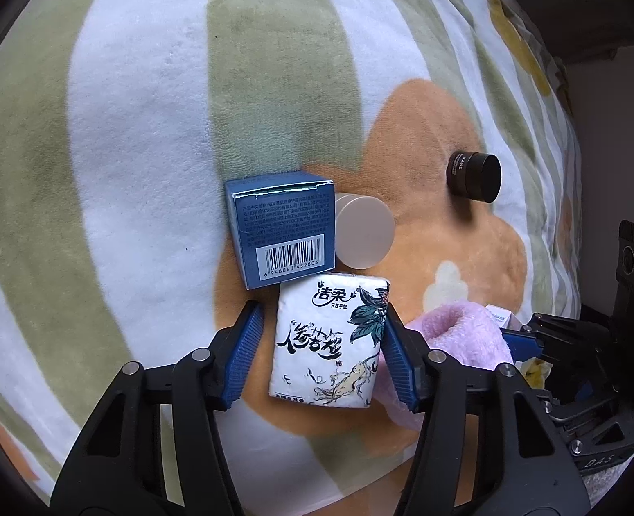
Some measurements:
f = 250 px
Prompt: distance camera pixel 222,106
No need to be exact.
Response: 7 cm.

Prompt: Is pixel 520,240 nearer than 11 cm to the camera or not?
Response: No.

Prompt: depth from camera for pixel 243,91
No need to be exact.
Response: 7 cm.

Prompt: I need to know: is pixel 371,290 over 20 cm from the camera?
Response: No.

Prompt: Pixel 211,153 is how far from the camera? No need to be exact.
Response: 8 cm.

